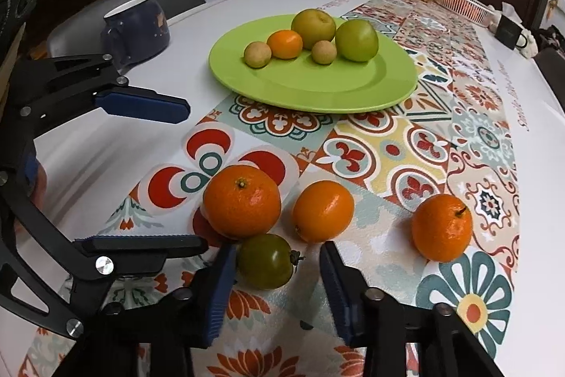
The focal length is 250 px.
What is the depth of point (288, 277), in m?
0.11
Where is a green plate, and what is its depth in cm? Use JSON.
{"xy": [354, 91], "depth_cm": 20.2}
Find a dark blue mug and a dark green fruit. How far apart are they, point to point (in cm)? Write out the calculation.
Dark blue mug: at (137, 29), depth ≈ 22.9 cm
Dark green fruit: at (265, 261), depth ≈ 11.1 cm
Difference in the image plane ≈ 28.7 cm
Depth difference = 22.9 - 11.1 = 11.8 cm
Straight-line distance = √(difference in the image plane² + depth difference²) = √(28.7² + 11.8²) = 31.0 cm
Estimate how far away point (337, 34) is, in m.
0.22
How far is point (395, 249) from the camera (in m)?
0.13
